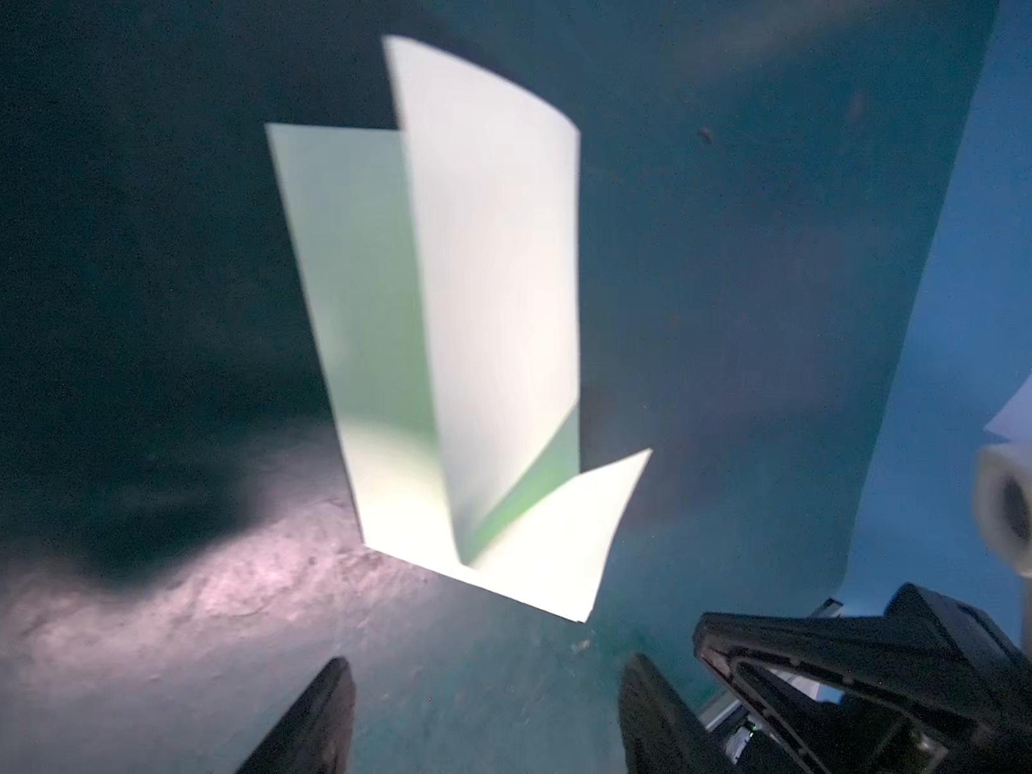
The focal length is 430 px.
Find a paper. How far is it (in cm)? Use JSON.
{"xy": [431, 213], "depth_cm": 13.0}
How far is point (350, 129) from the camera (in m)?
0.112
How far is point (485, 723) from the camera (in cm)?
19.8
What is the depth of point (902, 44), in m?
0.303
